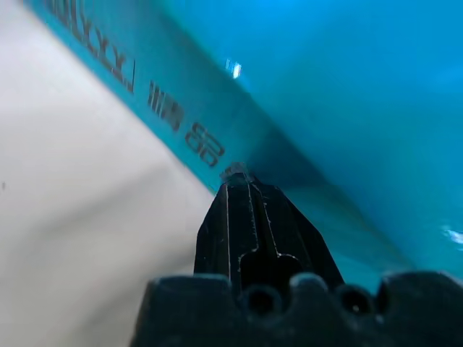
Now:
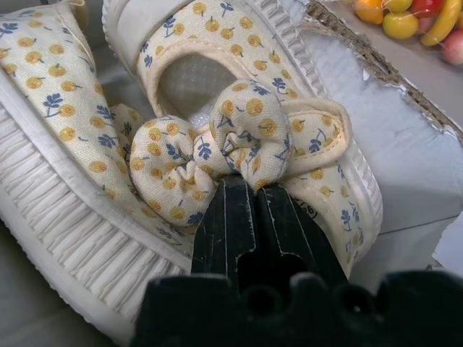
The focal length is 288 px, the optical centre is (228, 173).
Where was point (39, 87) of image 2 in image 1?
out of view
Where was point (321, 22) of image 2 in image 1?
out of view
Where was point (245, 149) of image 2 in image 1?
out of view
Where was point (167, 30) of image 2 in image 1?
out of view
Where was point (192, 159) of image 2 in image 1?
out of view
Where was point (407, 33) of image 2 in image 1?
out of view
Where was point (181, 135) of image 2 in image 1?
out of view
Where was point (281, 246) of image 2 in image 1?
on the gripper
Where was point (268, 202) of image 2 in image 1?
on the gripper
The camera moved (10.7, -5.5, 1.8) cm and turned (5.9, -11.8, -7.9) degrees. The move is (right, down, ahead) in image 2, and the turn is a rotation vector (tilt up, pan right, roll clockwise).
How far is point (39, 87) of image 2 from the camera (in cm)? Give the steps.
In image 1: out of view, so can't triangulate
Depth by eye ≈ 9.4 cm
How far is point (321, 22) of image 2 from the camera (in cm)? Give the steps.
In image 1: out of view, so can't triangulate
Depth by eye ≈ 11.7 cm
